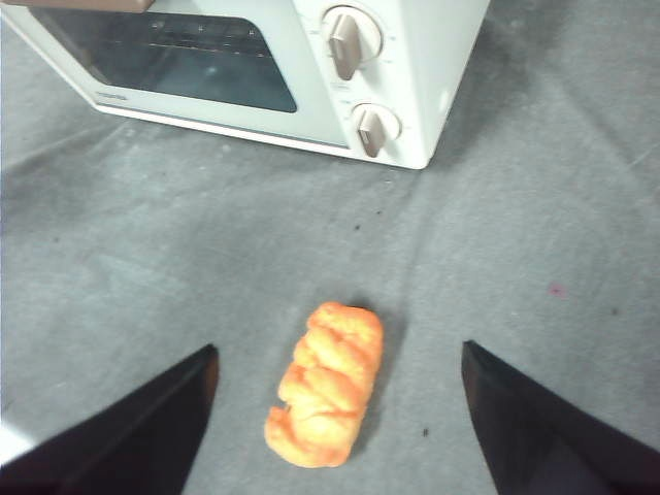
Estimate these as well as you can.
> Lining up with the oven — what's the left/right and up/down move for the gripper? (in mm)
19 mm to the left / 68 mm up
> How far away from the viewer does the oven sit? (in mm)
about 312 mm
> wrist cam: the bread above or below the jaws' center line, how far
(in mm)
115 mm down
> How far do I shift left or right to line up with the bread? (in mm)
9 mm to the left
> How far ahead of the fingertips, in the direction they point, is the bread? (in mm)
about 137 mm
